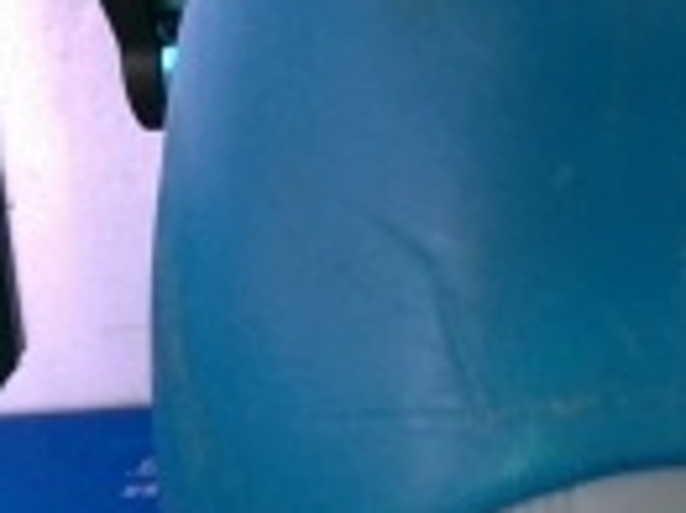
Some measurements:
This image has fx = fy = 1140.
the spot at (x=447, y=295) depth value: 59 mm.
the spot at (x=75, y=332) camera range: 316 mm.
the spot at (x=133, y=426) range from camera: 316 mm.
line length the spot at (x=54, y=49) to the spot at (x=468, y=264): 239 mm.
